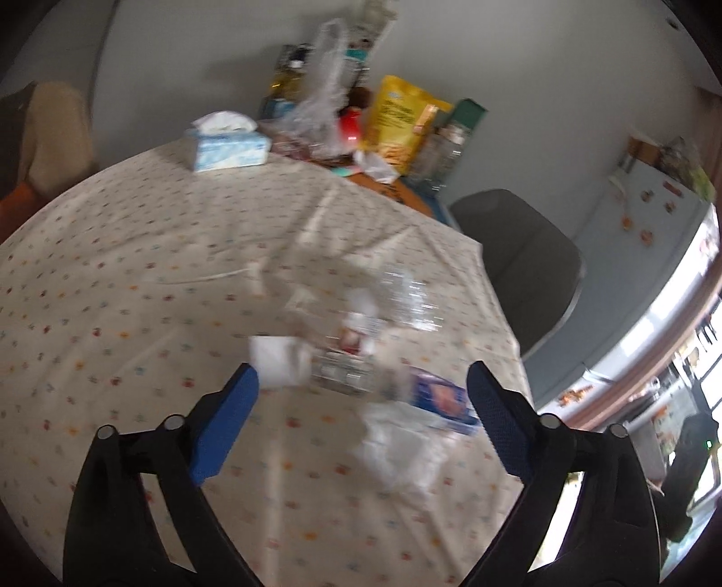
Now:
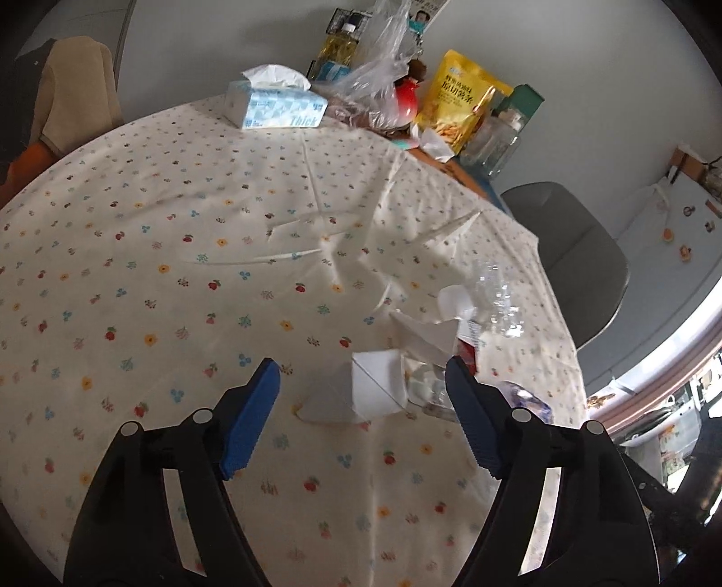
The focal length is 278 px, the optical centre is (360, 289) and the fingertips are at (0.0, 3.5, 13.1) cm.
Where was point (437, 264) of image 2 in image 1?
[352, 274]
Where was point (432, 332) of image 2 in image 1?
[325, 324]
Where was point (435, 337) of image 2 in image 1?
[325, 328]
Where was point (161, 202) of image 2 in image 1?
[131, 239]
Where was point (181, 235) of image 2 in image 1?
[146, 263]
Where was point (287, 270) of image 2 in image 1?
[221, 285]
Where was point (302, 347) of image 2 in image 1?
[227, 339]
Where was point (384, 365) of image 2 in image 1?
[280, 346]
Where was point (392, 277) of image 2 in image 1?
[306, 286]
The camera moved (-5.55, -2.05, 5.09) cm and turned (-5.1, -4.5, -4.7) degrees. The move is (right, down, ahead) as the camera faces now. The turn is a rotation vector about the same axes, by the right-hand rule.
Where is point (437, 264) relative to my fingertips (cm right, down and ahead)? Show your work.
Match in image 1: (352, 274)
Lens distortion: small
Corrected for the turn = (352, 274) rotated by (5.1, 4.5, 4.7) degrees = (376, 249)
Shift in x = 376 - 437 = -61 px
Pixels from centre = 376 - 360 = 16 px
Depth = (focal length * move right - pixels from centre * move ahead) / shift = (278 * (-5.55) - 16 * 5.09) / (-61) = (-1542.9 - 81.44) / (-61) = -1624.34 / (-61) = 26.6 cm
Right of the camera = (x - centre x) * depth / focal length = (437 - 360) * 26.6 / 278 = 7.4 cm
Down from the camera = (y - centre y) * depth / focal length = (264 - 289) * 26.6 / 278 = -2.4 cm
Offset = (right, down, depth) - fingertips = (7.4, -2.4, 26.6) - (0.0, 3.5, 13.1) = (7.4, -5.9, 13.5) cm
Would the fingertips close on that exact spot? no
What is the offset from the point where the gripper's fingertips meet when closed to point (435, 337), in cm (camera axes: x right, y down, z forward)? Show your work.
Match in image 1: (325, 328)
Lens distortion: small
Corrected for the turn = (325, 328) rotated by (5.1, 4.5, 4.7) degrees = (345, 301)
Shift in x = 345 - 435 = -90 px
Pixels from centre = 345 - 360 = -15 px
Depth = (focal length * move right - pixels from centre * move ahead) / shift = (278 * (-5.55) - (-15) * 5.09) / (-90) = (-1542.9 - (-76.35)) / (-90) = -1466.55 / (-90) = 16.3 cm
Right of the camera ≈ 4.5 cm
Down from the camera ≈ 2.9 cm
Offset = (right, down, depth) - fingertips = (4.5, 2.9, 16.3) - (0.0, 3.5, 13.1) = (4.5, -0.6, 3.2) cm
Would the fingertips close on that exact spot? no
